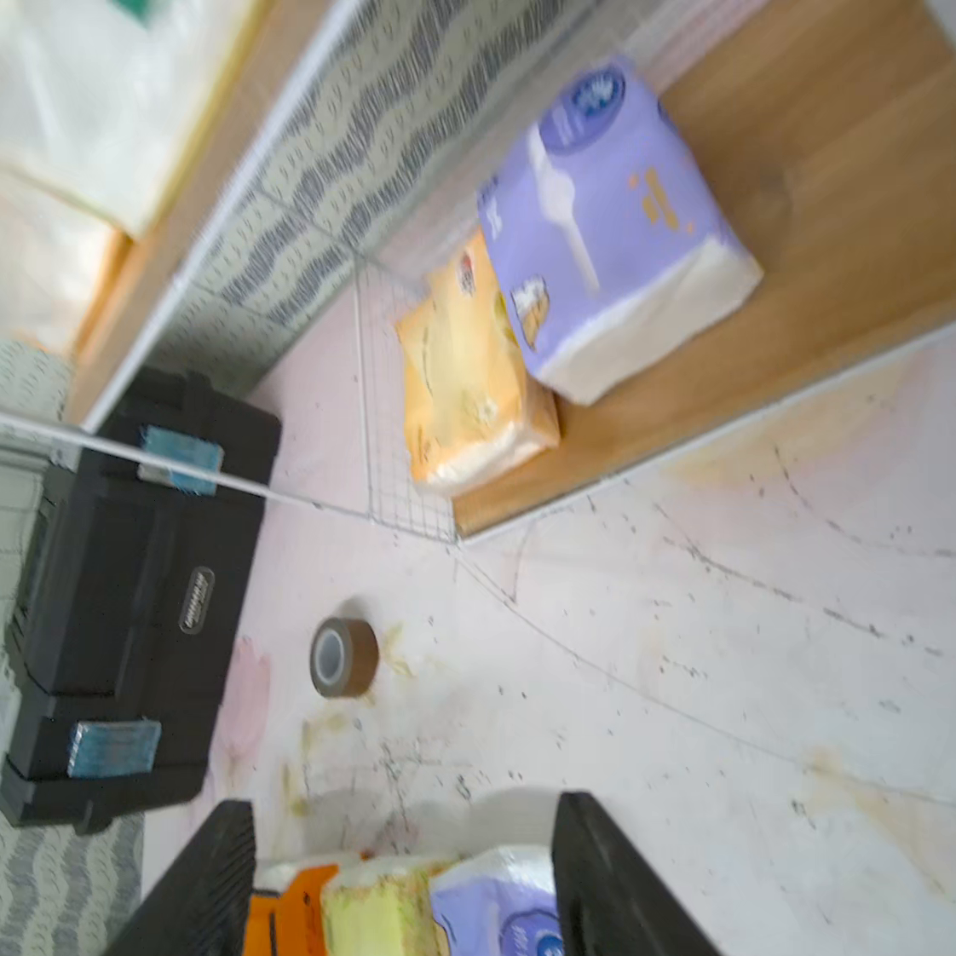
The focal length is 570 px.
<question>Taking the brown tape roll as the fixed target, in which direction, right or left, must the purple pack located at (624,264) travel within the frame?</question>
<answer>left</answer>
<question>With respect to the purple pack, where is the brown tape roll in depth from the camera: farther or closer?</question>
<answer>farther</answer>
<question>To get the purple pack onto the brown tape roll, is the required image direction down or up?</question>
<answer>down</answer>
